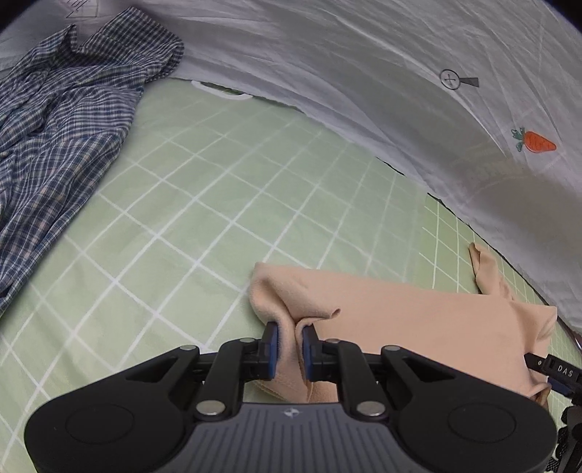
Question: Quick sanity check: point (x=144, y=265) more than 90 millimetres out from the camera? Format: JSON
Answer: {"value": true}

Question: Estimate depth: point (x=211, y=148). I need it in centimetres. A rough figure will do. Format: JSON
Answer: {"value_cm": 25}

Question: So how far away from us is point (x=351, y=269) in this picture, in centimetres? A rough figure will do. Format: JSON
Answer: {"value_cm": 22}

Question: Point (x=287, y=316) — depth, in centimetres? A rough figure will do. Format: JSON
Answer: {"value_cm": 16}

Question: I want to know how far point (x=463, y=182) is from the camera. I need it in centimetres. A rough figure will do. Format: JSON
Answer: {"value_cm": 33}

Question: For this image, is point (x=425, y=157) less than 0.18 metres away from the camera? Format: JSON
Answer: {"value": false}

